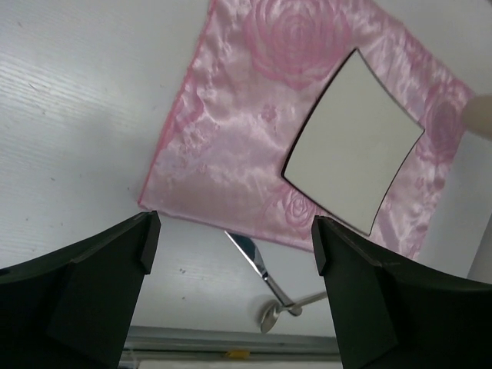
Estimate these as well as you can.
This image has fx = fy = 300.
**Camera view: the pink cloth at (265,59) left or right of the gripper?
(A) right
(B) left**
A

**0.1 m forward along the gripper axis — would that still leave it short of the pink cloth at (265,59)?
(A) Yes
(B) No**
A

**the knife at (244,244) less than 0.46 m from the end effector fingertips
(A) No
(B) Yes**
B

